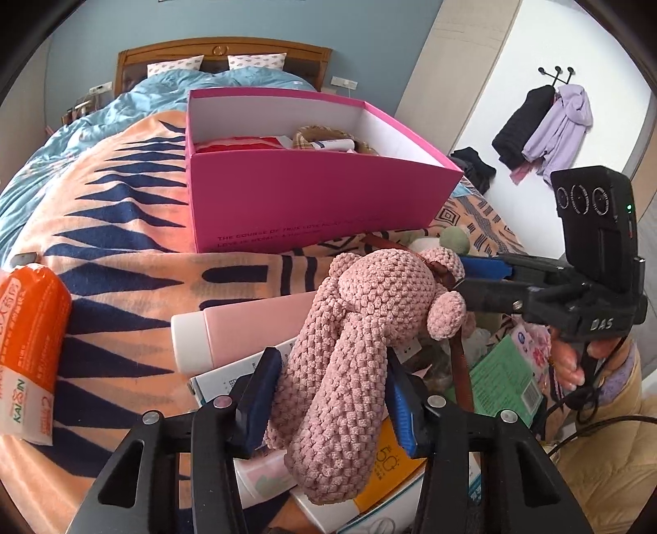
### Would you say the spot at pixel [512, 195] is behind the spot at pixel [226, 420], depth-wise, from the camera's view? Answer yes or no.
yes

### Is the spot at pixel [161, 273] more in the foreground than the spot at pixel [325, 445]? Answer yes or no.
no

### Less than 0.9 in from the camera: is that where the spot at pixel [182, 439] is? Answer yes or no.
no

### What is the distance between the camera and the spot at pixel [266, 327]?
6.5 in

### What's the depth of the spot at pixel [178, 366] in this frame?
5.2 in

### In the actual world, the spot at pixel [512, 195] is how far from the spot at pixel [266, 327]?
71.7 in

